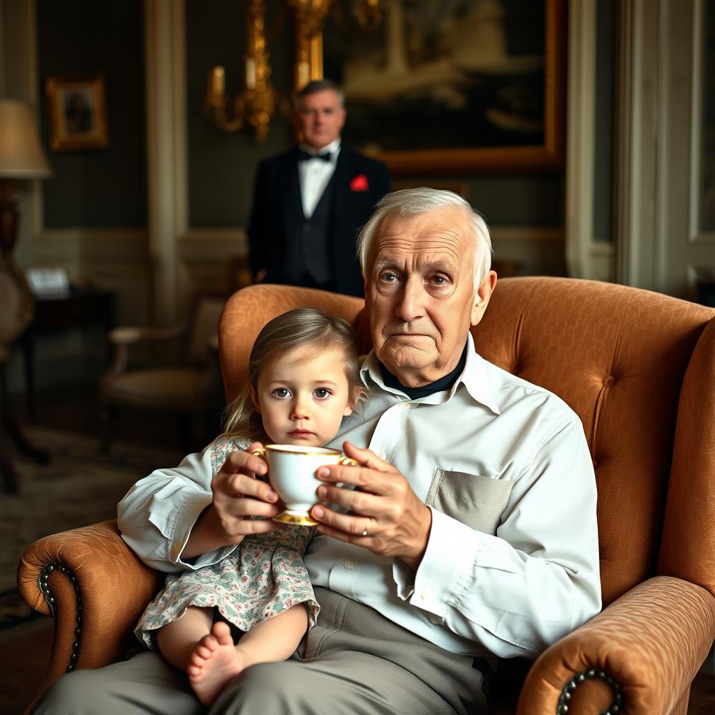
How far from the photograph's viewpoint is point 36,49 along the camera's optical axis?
6.56 metres

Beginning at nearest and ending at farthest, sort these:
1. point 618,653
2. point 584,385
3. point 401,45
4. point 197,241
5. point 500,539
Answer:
1. point 618,653
2. point 500,539
3. point 584,385
4. point 401,45
5. point 197,241

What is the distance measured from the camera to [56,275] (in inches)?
247

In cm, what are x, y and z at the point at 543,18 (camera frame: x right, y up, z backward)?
(94, 171, -450)

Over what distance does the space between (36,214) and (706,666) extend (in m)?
5.94

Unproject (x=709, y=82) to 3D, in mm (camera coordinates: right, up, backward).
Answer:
(1595, 1250, -4043)

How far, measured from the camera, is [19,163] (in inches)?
227

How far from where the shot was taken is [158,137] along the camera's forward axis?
5.93 meters

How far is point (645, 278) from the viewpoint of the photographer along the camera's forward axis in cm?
430

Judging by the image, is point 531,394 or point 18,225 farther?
point 18,225

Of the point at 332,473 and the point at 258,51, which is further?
the point at 258,51

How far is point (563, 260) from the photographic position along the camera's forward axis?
15.3ft

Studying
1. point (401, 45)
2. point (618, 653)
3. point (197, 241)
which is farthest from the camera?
point (197, 241)

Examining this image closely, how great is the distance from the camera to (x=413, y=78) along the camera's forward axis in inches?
195

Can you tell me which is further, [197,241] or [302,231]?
[197,241]

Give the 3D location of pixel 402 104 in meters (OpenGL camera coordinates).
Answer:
(0.25, 1.43, -5.02)

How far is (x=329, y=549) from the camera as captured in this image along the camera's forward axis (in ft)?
4.96

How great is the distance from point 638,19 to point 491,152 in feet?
3.20

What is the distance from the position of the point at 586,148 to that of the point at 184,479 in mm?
3411

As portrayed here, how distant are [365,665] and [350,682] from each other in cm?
5

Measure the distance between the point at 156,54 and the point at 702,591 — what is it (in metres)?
5.36

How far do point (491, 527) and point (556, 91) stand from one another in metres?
3.52

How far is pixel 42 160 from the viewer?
595 centimetres
